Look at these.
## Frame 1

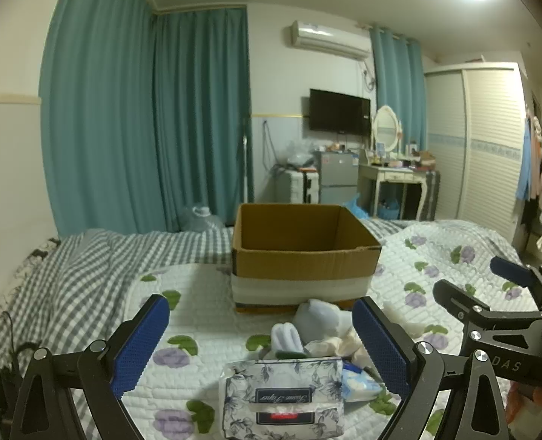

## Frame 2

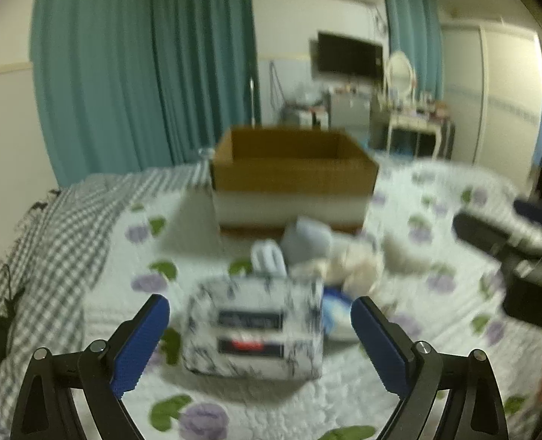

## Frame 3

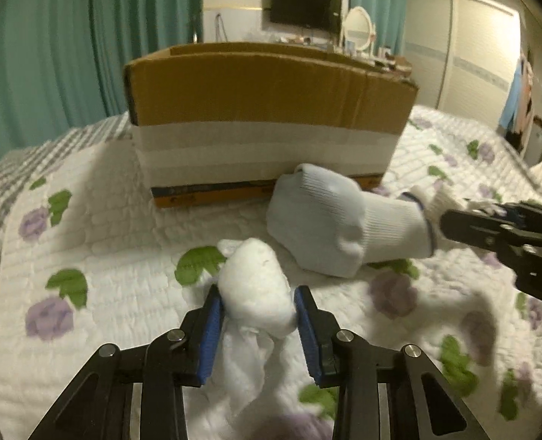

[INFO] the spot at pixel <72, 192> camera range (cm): 16
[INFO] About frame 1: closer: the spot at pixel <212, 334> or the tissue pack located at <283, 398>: tissue pack located at <283, 398>
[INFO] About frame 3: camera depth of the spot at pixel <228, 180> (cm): 16
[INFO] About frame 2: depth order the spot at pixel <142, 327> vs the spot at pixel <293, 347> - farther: spot at pixel <293, 347>
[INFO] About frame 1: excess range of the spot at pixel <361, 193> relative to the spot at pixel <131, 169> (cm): 97
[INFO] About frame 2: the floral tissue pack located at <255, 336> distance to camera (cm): 16
